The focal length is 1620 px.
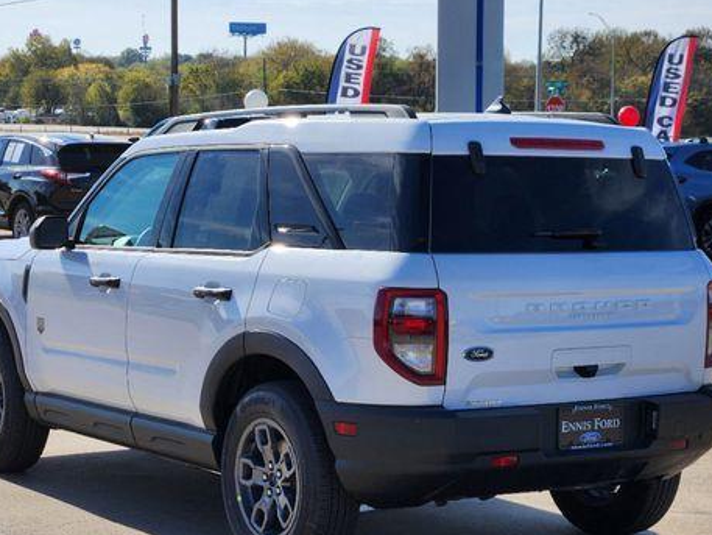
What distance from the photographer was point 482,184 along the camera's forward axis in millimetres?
6303

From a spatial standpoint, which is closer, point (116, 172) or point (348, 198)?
point (348, 198)

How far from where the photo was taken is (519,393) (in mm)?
6168

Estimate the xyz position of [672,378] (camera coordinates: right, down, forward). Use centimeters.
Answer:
(130, 45, 663)

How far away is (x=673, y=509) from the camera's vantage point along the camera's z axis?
7.91 m

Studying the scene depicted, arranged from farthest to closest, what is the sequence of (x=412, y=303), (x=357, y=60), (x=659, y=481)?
(x=357, y=60) → (x=659, y=481) → (x=412, y=303)

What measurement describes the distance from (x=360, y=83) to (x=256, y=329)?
27.9 metres

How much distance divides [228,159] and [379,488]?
1.83 m

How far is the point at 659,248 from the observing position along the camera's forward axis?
22.0 ft

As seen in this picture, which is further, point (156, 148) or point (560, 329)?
point (156, 148)

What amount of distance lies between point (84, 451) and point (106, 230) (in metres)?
1.90

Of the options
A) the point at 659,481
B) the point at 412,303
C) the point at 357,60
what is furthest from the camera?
the point at 357,60

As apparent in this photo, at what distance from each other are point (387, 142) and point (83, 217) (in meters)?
2.43

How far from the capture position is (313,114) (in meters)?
7.09

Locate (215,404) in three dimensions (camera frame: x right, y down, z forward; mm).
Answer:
(-602, 588, 6922)

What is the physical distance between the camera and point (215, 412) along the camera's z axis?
6956mm

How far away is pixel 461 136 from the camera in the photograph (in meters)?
6.30

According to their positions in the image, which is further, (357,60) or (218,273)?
(357,60)

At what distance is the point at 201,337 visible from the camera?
6926 millimetres

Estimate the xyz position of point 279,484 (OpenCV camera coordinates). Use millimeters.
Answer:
(-310, 879, 6538)

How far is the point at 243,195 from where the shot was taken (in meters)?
7.02

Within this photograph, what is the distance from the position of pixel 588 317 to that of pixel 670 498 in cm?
131

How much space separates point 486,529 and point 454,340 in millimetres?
1811
